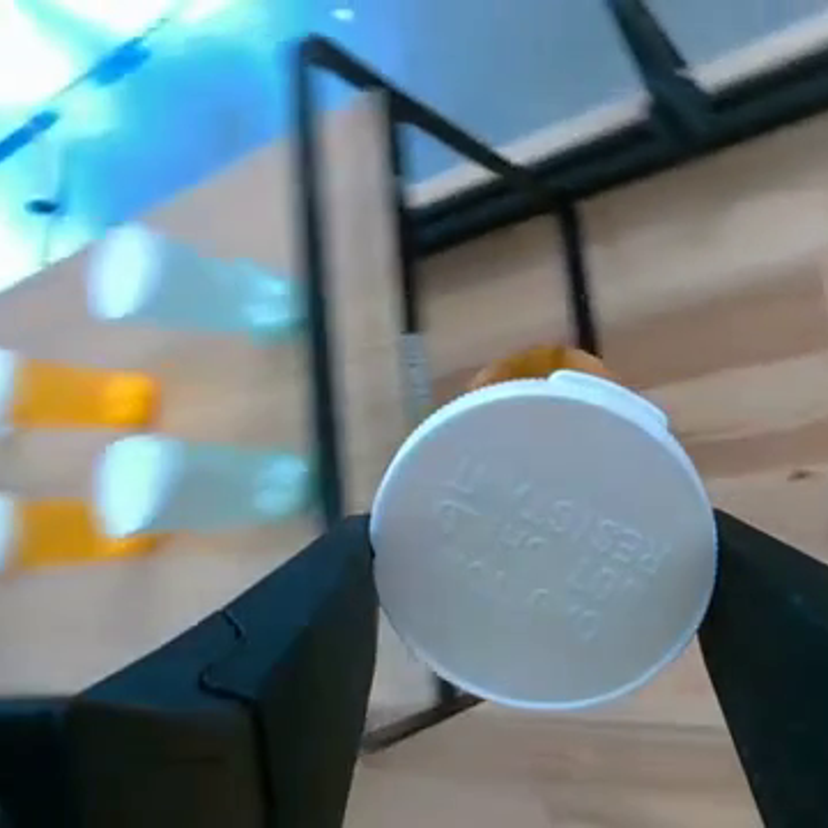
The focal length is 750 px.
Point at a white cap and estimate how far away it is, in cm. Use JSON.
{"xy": [543, 543], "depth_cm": 9.6}
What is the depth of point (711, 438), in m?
0.32
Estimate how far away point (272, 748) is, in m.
0.06
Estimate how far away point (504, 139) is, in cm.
39.1
